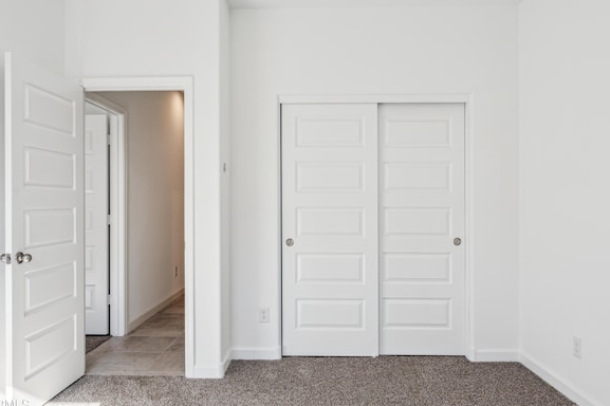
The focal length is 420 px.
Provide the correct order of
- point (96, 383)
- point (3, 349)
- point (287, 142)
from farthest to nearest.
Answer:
point (287, 142)
point (96, 383)
point (3, 349)

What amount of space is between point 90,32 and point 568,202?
11.1 feet

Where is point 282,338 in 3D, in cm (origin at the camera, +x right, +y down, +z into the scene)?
(-18, 107, 335)

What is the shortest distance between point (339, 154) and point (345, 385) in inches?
65.5

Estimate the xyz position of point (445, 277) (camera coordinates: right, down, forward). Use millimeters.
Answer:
(1104, 586, 3375)

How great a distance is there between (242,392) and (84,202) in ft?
5.46

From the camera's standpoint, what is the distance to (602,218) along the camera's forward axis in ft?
7.92

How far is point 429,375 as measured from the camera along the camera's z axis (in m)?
2.96

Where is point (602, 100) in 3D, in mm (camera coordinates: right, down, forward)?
(1660, -571, 2416)

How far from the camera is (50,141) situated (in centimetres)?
251

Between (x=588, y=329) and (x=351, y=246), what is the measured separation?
158cm

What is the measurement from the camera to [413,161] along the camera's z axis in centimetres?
336

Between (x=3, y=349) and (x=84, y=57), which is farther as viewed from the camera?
(x=84, y=57)

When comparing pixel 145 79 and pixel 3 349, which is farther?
pixel 145 79

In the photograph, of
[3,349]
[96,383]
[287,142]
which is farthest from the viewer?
[287,142]

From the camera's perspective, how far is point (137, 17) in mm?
2931

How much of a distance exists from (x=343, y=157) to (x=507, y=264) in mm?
1502

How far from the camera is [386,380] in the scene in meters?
2.89

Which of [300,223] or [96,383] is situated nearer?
[96,383]

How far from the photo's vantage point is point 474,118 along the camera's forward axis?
3271 millimetres

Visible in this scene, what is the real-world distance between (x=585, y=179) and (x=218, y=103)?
7.69 feet

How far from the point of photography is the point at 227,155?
10.5 ft

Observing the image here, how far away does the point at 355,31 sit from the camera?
129 inches
